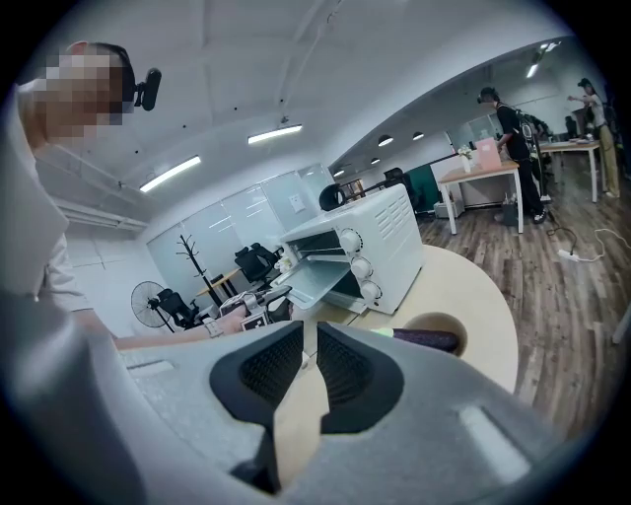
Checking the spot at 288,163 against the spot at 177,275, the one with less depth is the spot at 177,275.
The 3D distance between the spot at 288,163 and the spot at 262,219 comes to 1.84 m.
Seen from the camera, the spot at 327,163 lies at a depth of 4.21 m.
